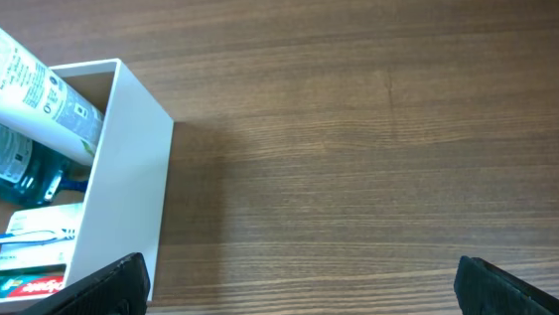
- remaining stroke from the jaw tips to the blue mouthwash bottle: 8 in
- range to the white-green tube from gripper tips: 10 in
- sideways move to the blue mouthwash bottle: left: 10 in
